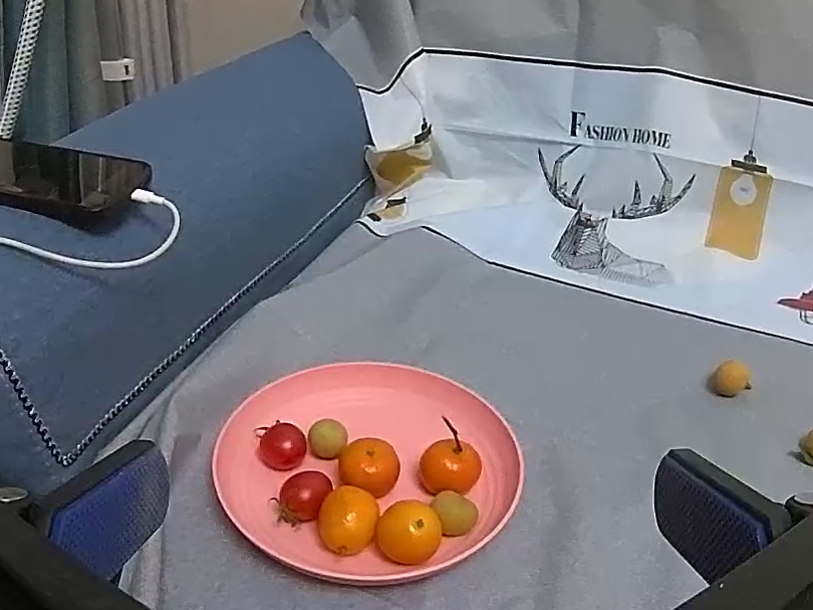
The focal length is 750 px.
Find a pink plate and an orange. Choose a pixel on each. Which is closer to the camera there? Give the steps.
Pink plate: pixel (388, 401), depth: about 54.2 cm
Orange: pixel (411, 529), depth: about 41.1 cm
Compare the depths: 41.1 < 54.2
Closer to the camera: orange
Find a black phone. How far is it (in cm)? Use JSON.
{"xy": [65, 184], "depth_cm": 47.7}
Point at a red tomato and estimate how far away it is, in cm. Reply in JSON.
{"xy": [282, 446], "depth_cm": 47.7}
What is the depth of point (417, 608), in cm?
39.7
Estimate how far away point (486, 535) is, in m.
0.415
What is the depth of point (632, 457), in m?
0.509
